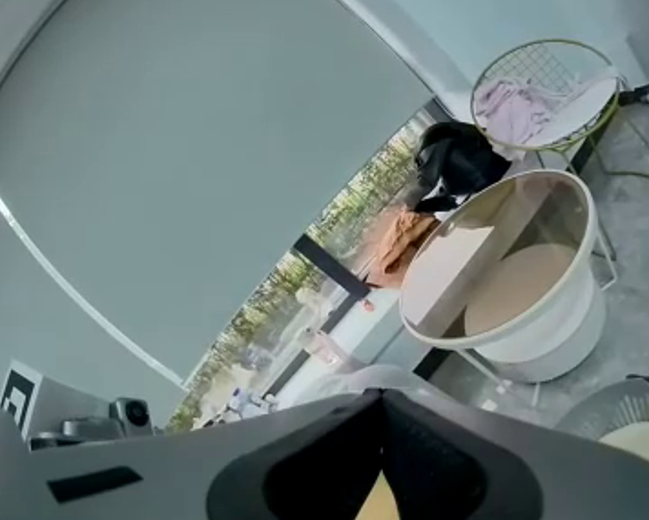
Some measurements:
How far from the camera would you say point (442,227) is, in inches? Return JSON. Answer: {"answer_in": 36.8}
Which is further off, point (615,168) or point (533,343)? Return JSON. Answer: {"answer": "point (615,168)"}
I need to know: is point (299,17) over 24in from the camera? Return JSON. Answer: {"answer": true}
